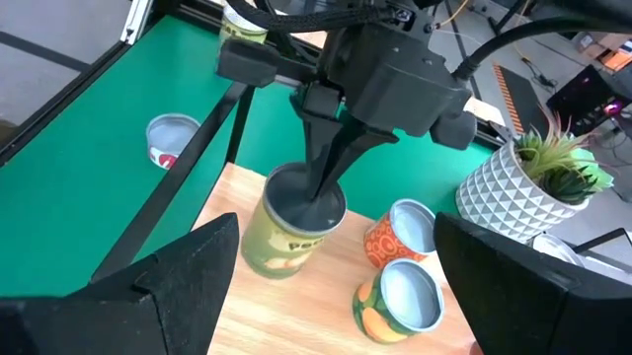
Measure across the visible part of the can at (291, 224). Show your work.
Physical span ≈ 5.9 cm
Edge pixels: (258, 204), (321, 243)
Apparent span = √((321 − 258)² + (243 − 204)²) = 74 px
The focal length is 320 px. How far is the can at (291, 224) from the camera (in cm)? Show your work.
Depth = focal length × physical span / apparent span = 320 × 5.9 / 74 = 25.5 cm
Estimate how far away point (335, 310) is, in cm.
30.9
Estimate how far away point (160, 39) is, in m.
0.507
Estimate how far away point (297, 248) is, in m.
0.258
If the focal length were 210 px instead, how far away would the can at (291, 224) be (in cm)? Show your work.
Depth = focal length × physical span / apparent span = 210 × 5.9 / 74 = 16.7 cm
